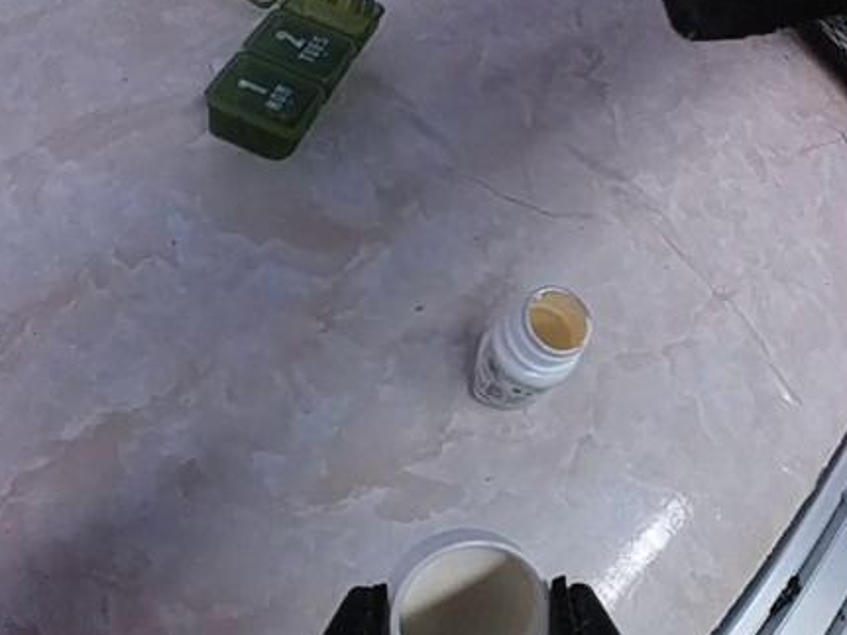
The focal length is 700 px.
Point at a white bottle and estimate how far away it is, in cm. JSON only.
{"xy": [533, 346], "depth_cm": 20.1}
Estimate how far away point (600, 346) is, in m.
0.261
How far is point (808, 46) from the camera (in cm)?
42.9
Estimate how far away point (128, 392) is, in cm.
20.4
